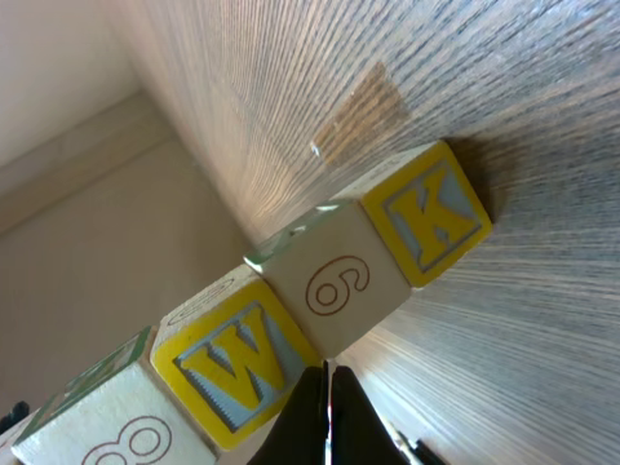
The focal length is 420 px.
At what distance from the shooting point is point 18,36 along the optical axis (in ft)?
1.87

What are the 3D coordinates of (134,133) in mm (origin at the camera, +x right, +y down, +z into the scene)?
(-347, -197, 847)

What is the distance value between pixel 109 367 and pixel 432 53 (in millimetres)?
104

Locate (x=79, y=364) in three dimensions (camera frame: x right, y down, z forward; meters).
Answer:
(-0.423, 0.243, 0.785)

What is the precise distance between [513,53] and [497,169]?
31mm

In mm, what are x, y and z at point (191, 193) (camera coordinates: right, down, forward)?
(-235, -79, 850)

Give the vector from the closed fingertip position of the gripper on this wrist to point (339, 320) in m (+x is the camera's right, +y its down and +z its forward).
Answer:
(0.003, -0.013, 0.006)

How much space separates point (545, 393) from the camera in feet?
0.49

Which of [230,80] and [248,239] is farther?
[248,239]

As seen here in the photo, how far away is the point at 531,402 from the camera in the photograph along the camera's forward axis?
6.49 inches

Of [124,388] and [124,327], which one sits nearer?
[124,388]

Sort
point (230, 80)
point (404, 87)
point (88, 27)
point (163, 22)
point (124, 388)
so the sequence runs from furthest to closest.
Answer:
point (88, 27) > point (163, 22) > point (230, 80) > point (404, 87) > point (124, 388)

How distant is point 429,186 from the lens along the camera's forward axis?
0.342 ft

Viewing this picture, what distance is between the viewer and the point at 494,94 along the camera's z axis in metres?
0.09

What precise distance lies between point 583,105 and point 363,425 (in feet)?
0.22

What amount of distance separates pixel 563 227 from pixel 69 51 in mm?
751

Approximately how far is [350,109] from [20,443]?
5.03 inches

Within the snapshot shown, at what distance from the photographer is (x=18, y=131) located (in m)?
0.74

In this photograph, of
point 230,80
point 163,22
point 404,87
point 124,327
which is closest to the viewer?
point 404,87

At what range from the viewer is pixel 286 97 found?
19.5 centimetres

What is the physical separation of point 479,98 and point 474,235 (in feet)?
0.12

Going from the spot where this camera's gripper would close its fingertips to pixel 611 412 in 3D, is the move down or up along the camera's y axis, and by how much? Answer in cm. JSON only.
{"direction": "down", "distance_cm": 1.9}

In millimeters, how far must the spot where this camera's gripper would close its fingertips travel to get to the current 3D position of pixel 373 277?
27

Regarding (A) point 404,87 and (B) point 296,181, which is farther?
(B) point 296,181

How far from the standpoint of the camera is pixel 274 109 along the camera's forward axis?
0.723 feet

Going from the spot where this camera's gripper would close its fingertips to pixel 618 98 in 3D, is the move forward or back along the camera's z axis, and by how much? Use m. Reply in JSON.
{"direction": "back", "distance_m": 0.030}

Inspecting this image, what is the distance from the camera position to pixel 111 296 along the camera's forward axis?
80.6 cm
